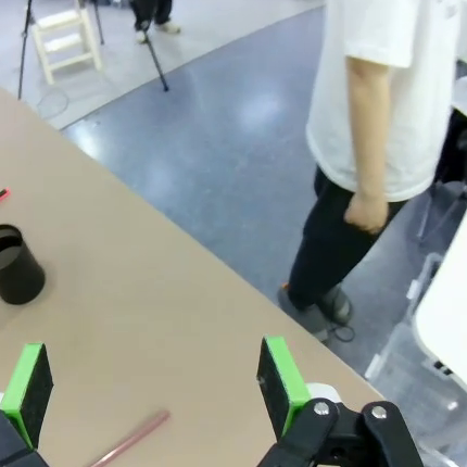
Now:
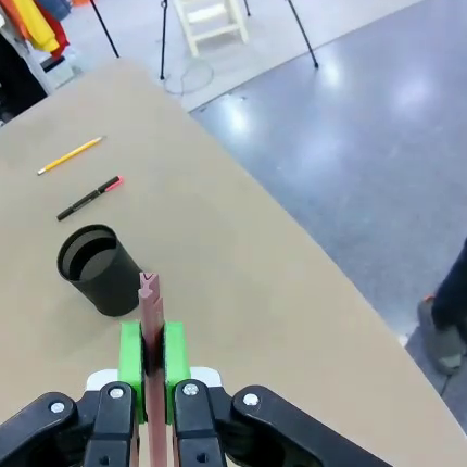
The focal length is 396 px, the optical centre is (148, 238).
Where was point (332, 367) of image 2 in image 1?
[209, 315]
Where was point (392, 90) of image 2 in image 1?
[238, 108]
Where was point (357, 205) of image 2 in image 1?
[210, 212]
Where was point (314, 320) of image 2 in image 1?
[188, 283]
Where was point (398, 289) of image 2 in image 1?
[255, 281]
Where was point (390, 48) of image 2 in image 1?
[237, 70]
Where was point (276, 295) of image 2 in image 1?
[154, 269]
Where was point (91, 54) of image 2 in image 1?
out of view
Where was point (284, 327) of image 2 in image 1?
[164, 291]
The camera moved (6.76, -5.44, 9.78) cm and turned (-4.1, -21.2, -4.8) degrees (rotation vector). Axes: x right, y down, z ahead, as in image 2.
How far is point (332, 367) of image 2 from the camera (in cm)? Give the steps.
In image 1: (209, 315)
Lens distortion: too large to triangulate
Depth ≈ 38.1 cm
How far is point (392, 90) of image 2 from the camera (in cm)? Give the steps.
In image 1: (238, 108)
Lens distortion: too large to triangulate
Depth ≈ 181.4 cm
